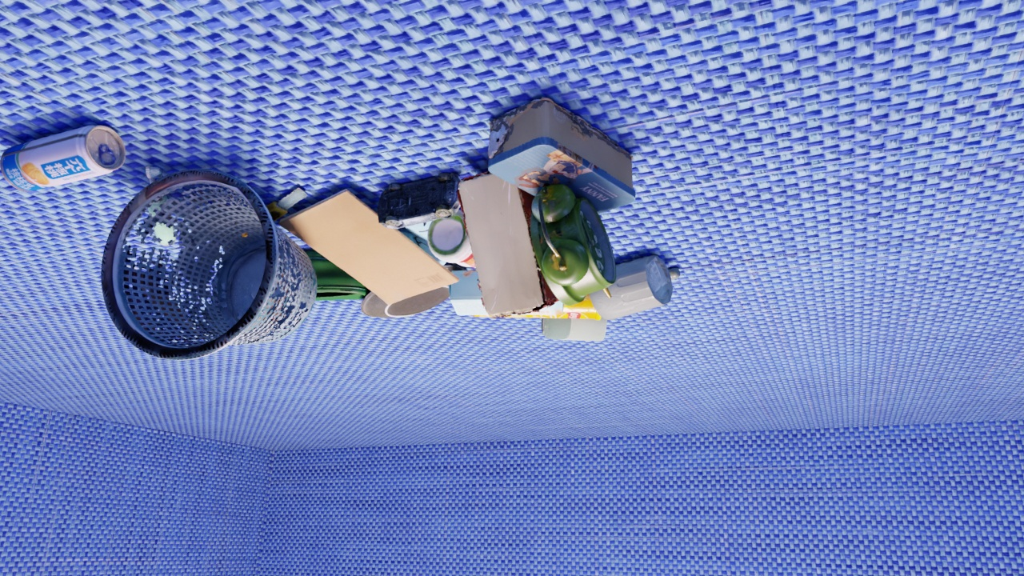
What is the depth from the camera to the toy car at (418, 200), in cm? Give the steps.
Opposite edges: (376, 210), (457, 192)
True size parallel to the image plane ≈ 10.2 cm
Size in the image = √((457 − 376)² + (210 − 192)²) = 83 px
Focal length ≈ 730 px
Distance = focal length × true size ÷ size in the image = 730 × 10.2 ÷ 83 = 89.7 cm
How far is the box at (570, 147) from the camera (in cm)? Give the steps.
Opposite edges: (490, 121), (634, 193)
True size parallel to the image plane ≈ 17.5 cm
Size in the image = √((634 − 490)² + (193 − 121)²) = 161 px
Distance = focal length × true size ÷ size in the image = 730 × 17.5 ÷ 161 = 79.3 cm
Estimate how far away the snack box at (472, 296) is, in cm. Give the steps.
Opposite edges: (450, 297), (577, 309)
True size parallel to the image plane ≈ 19.6 cm
Size in the image = √((577 − 450)² + (309 − 297)²) = 128 px
Distance = focal length × true size ÷ size in the image = 730 × 19.6 ÷ 128 = 111.8 cm
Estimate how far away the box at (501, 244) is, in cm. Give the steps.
Opposite edges: (488, 173), (521, 313)
True size parallel to the image plane ≈ 16.6 cm
Size in the image = √((521 − 488)² + (313 − 173)²) = 144 px
Distance = focal length × true size ÷ size in the image = 730 × 16.6 ÷ 144 = 84.2 cm
